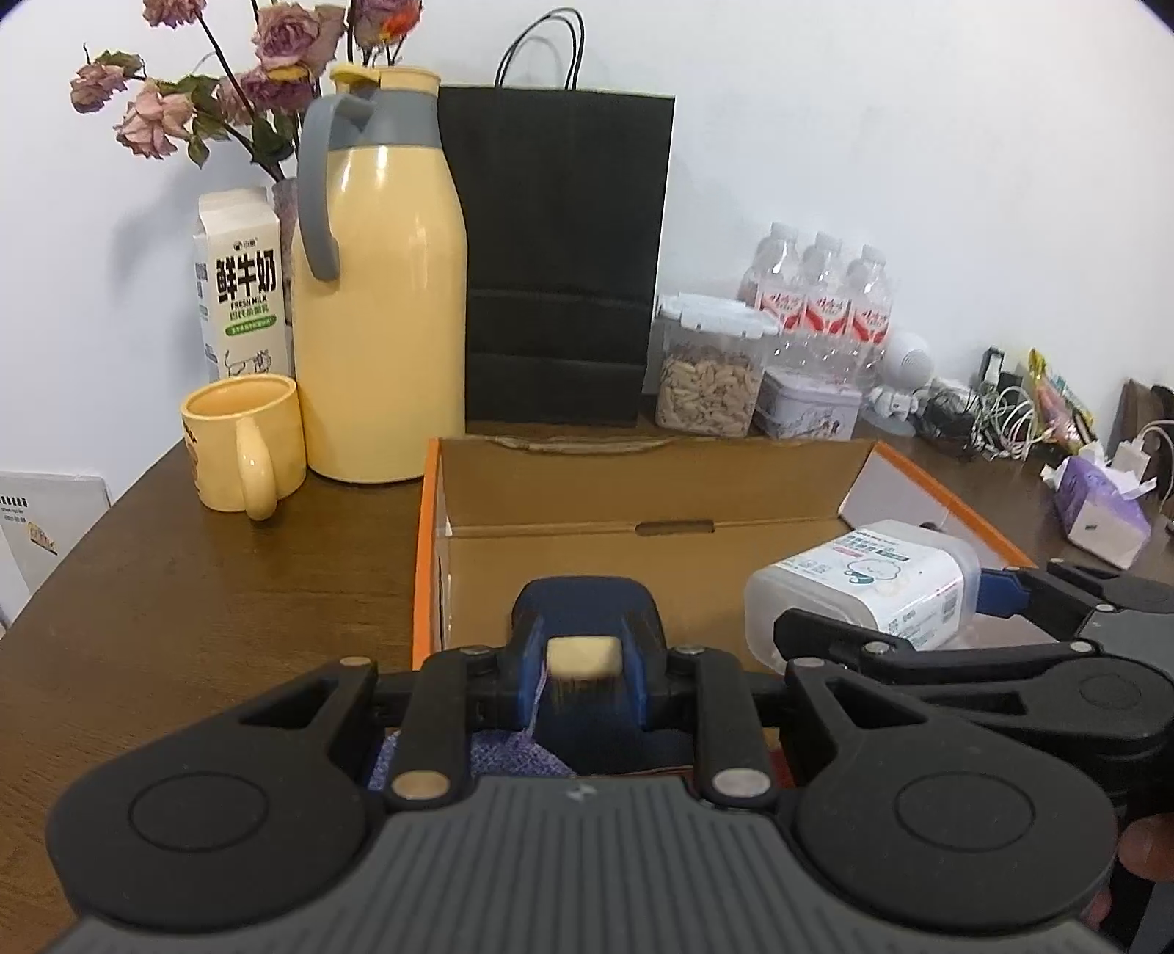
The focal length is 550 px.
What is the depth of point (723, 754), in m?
0.07
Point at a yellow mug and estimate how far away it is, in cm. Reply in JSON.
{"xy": [242, 425], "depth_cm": 31.2}
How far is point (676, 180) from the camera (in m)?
0.54
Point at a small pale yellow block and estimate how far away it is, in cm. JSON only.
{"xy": [572, 657], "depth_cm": 12.9}
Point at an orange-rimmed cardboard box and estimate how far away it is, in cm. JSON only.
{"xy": [679, 514], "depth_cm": 38.1}
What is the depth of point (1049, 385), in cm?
63.4
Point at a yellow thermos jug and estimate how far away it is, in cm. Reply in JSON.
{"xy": [381, 253], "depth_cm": 32.7}
